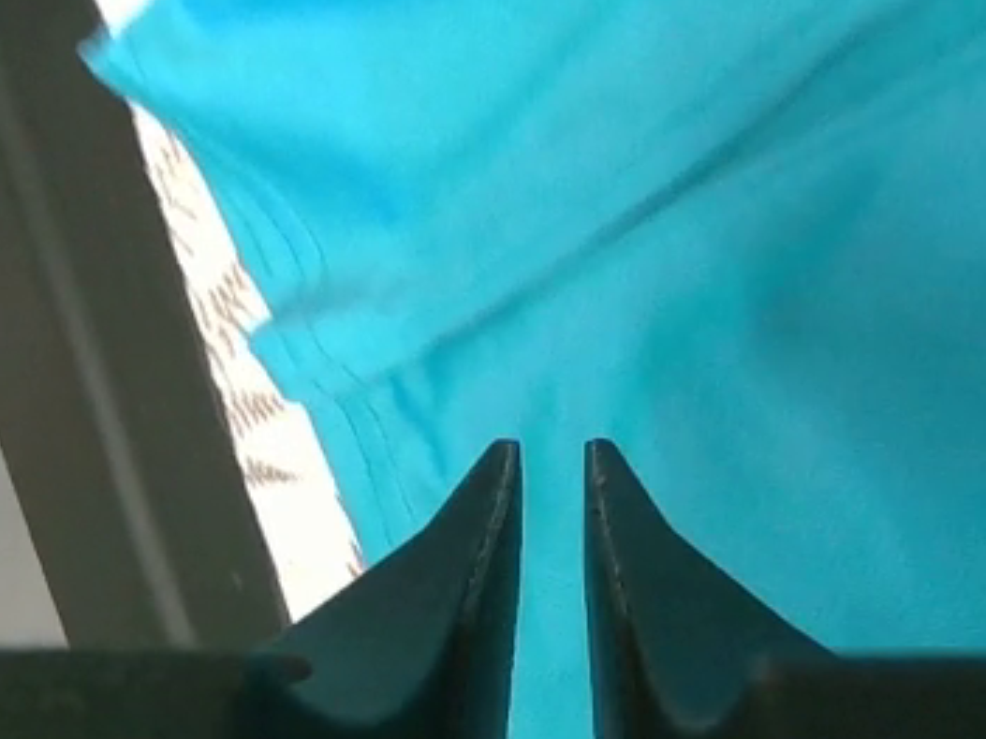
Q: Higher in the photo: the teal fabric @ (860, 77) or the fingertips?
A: the teal fabric @ (860, 77)
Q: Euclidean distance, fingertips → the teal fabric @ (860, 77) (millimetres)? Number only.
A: 73
